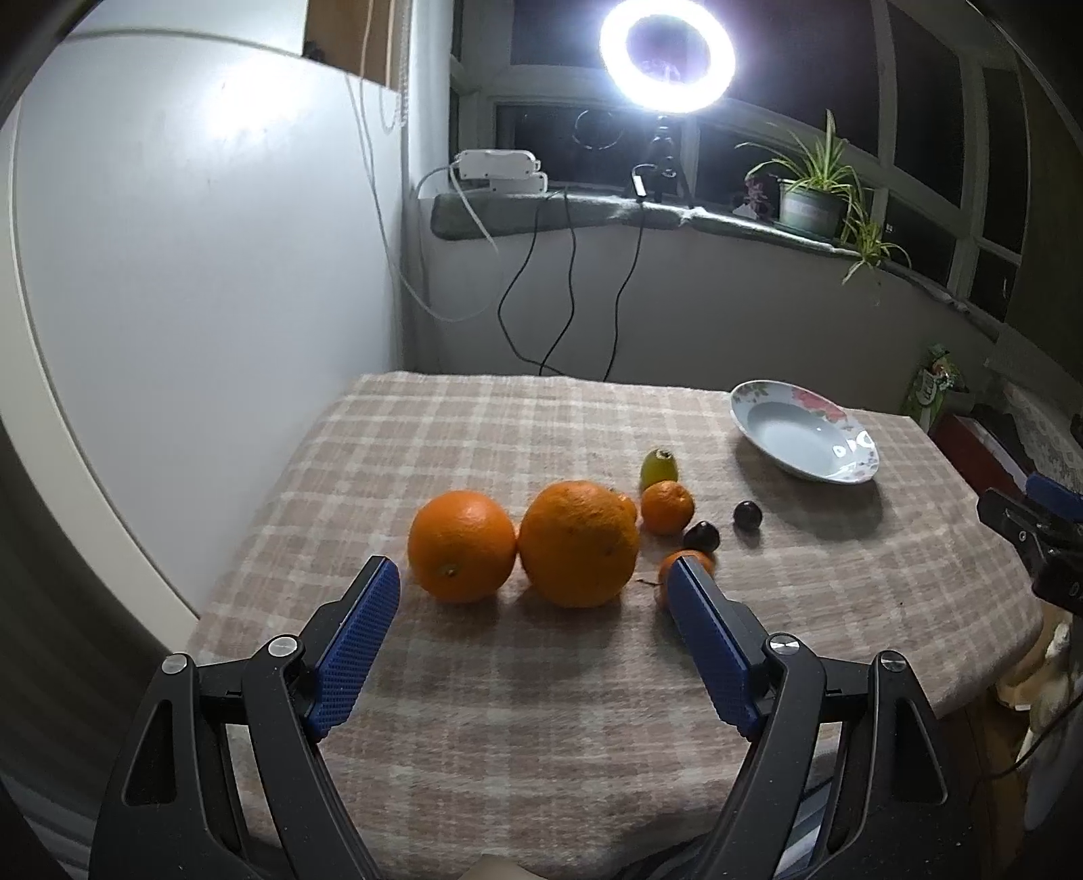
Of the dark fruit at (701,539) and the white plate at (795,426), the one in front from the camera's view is the dark fruit.
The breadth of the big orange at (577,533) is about 68 mm.
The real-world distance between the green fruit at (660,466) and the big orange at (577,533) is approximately 131 mm.
